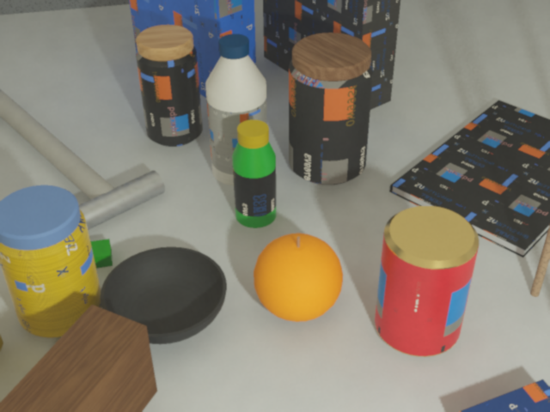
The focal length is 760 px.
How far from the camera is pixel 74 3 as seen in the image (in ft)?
3.875

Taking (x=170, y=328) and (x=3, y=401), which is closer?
(x=3, y=401)

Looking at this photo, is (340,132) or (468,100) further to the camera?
(468,100)

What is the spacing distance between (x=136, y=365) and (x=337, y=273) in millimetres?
185

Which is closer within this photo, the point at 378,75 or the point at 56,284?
the point at 56,284

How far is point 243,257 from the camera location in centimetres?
73.9

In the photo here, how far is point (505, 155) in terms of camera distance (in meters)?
0.849

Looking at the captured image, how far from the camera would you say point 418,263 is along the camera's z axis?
1.886 ft

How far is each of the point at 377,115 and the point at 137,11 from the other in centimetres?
35.0

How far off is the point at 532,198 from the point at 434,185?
10.0 cm

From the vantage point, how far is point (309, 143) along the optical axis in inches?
31.24

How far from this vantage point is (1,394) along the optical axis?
616mm

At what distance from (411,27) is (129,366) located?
74.8 centimetres

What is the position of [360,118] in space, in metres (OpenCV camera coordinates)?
(0.088, -0.090, 0.782)

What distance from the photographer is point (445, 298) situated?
59.4cm

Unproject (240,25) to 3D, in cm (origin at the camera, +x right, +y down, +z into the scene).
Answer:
(-4.1, -21.5, 90.4)

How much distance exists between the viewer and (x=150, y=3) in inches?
38.48

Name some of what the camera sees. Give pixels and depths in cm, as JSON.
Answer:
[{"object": "bottle", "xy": [232, 101], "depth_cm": 76.1}]
